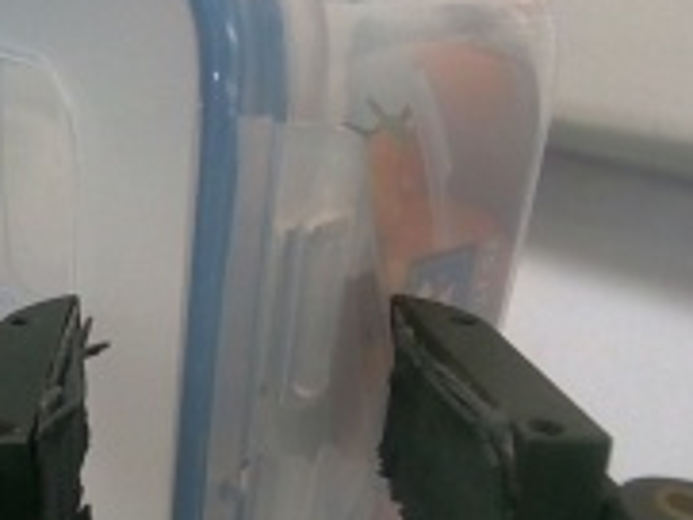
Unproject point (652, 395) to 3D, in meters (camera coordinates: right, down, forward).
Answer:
(0.075, 0.035, 0.231)

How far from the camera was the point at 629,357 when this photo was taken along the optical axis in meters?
0.239

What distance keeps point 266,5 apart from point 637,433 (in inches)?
6.93

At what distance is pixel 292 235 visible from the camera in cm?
8.9

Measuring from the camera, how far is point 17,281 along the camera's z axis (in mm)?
149

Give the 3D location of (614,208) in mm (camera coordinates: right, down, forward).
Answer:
(77, -15, 272)

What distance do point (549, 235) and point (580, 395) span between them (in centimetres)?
5.8

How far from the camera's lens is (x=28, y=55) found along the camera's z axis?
0.120 metres

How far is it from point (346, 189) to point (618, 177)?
0.663 feet

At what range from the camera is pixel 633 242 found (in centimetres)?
26.2

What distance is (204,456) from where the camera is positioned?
0.296ft

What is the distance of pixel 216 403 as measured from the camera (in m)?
0.089

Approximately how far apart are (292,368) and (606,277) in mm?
180

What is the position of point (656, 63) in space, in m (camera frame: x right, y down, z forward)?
(0.090, -0.059, 0.282)

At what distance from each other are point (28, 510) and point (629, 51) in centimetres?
26.4

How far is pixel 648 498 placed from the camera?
0.244 feet

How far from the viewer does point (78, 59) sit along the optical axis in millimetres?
105

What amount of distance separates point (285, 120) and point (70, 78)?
0.040 metres
